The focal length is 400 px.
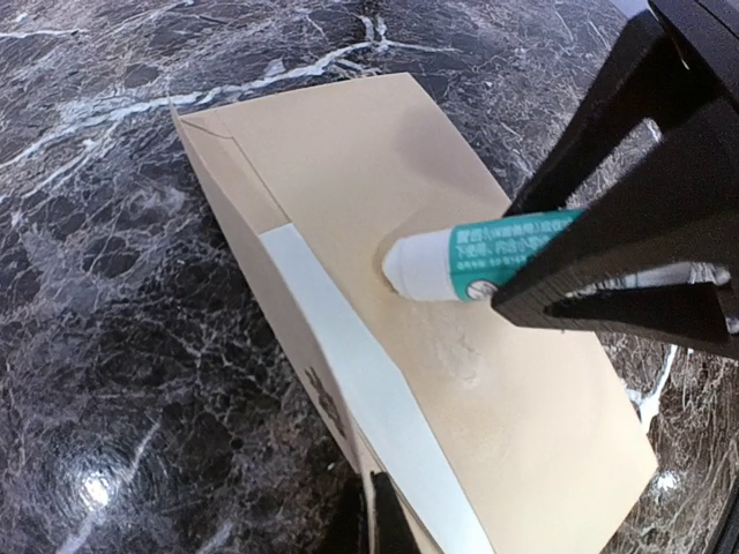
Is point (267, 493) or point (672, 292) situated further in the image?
point (267, 493)

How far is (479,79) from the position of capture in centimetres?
18.3

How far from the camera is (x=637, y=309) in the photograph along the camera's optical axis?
0.270ft

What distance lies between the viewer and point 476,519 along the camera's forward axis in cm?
10.8

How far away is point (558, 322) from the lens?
3.72 inches

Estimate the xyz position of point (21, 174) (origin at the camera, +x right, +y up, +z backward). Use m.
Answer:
(-0.130, 0.040, -0.110)

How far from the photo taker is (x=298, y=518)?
0.099m

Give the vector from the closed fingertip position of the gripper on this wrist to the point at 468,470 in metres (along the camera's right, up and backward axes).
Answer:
(0.032, -0.007, -0.021)

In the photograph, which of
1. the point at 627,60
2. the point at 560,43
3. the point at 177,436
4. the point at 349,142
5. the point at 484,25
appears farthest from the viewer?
the point at 560,43

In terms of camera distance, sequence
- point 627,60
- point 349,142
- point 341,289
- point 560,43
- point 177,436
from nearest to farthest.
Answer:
point 627,60, point 177,436, point 341,289, point 349,142, point 560,43

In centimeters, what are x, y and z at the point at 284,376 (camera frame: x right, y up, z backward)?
(-2.2, -2.9, -11.3)

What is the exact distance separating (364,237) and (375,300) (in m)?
0.022

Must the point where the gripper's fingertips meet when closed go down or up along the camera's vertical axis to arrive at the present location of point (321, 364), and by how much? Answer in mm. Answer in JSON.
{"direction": "up", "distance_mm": 29}

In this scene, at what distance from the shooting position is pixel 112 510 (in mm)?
86

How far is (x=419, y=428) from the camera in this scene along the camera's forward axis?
0.374 ft

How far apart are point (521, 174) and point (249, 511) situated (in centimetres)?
16.8

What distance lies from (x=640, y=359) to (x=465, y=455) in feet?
0.341

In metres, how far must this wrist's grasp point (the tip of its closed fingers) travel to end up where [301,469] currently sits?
0.023

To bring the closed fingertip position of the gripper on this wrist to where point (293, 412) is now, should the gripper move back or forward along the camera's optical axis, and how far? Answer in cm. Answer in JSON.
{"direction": "forward", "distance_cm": 1.8}

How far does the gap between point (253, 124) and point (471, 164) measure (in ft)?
0.294

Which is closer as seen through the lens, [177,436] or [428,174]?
[177,436]

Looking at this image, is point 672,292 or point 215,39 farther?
point 215,39

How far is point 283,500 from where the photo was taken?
0.100 m

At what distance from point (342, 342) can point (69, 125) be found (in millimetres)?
137

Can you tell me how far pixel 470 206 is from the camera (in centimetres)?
14.9

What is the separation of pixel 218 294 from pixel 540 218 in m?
0.095

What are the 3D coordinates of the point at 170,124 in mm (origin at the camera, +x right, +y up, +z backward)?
(-72, 59, -131)
